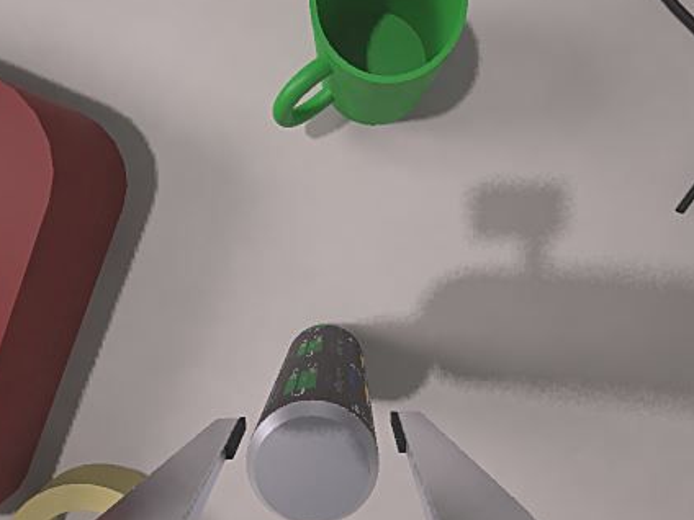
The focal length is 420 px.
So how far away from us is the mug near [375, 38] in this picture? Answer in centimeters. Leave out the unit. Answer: 27.1
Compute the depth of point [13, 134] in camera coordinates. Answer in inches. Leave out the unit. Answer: 10.8
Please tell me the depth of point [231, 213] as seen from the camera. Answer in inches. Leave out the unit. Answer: 11.2
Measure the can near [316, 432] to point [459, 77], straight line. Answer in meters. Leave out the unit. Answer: 0.235
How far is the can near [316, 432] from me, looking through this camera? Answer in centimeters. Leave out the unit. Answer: 15.8
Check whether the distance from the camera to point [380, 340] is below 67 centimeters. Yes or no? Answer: yes
